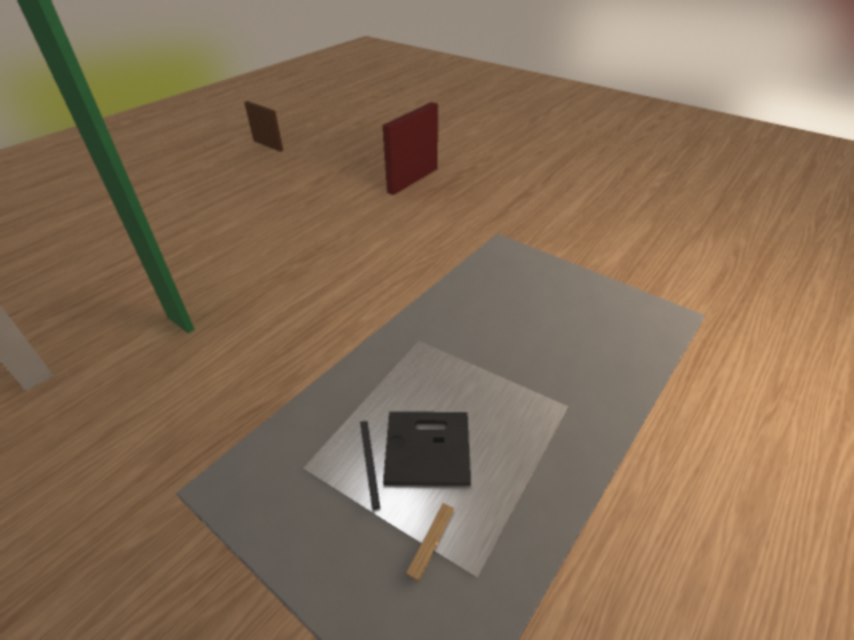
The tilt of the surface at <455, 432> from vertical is 90°.
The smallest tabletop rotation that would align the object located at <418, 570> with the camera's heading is 27°.
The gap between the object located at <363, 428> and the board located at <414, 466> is 0.9 cm.
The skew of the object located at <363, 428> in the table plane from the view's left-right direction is 78°.
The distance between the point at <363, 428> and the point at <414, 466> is 12.9 cm.
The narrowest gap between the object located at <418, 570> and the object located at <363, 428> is 9.1 cm.
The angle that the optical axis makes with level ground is 42°.
